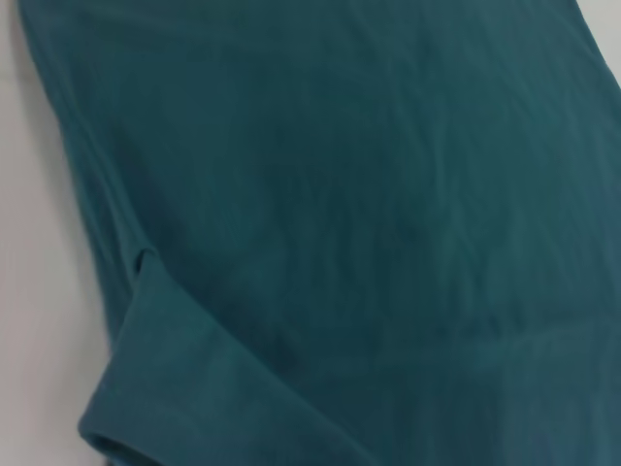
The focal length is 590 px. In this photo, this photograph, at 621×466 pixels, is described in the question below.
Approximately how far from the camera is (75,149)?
0.30 m

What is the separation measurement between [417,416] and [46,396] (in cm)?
17.8

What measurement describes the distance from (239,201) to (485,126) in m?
0.23

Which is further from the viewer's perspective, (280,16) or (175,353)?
(280,16)

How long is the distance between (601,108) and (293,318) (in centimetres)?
39.3

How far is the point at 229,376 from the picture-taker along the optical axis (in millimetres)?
261

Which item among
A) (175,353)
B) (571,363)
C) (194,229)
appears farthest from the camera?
(571,363)

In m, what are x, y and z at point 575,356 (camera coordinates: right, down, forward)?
(0.171, 0.076, 0.376)

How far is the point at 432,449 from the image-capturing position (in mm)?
302

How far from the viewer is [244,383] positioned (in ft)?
0.86

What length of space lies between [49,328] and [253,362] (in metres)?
0.09

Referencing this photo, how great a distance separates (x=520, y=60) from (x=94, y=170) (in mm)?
384

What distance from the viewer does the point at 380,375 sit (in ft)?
1.00

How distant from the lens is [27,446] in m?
0.23

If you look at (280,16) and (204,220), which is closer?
(204,220)

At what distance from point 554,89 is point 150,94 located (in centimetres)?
35.7

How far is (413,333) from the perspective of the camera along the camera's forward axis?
330 mm

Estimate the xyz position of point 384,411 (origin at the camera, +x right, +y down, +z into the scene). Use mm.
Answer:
(41, 88, 298)

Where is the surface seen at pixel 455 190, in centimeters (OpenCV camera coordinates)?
(10.3, -3.2, 40.3)

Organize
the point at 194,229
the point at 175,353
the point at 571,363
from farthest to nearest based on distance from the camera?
the point at 571,363 → the point at 194,229 → the point at 175,353

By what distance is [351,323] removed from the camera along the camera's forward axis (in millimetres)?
312

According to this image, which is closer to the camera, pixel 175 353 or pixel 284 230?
pixel 175 353

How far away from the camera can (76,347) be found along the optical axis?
0.840 ft
